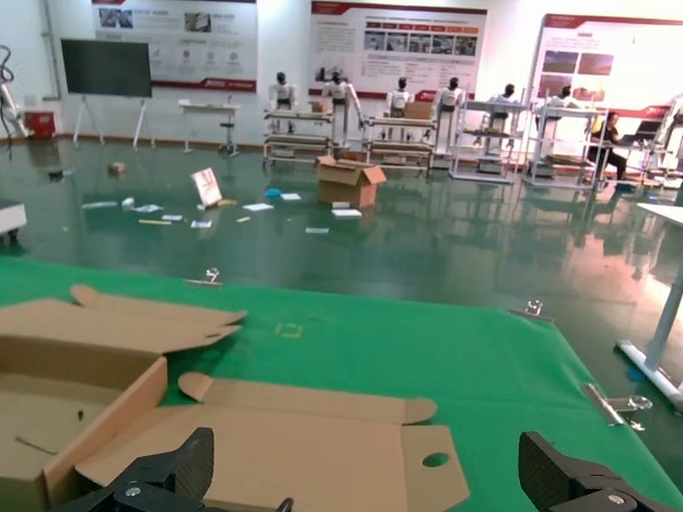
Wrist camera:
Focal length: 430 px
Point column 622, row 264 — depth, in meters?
3.34
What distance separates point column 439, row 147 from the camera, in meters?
5.76
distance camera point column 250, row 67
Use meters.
6.08
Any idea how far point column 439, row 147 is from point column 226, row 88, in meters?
3.18
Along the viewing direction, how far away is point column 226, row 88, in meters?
6.20
